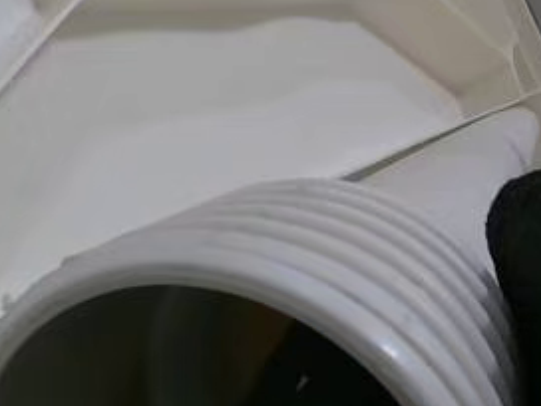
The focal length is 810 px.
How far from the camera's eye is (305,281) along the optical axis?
0.061m

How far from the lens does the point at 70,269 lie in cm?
6.6

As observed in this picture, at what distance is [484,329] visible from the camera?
6.5 centimetres

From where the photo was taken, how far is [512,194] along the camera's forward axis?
0.087 meters

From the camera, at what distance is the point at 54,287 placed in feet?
0.212

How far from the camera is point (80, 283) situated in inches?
2.54

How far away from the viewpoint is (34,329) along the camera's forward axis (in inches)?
2.58

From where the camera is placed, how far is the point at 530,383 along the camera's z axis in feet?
0.211
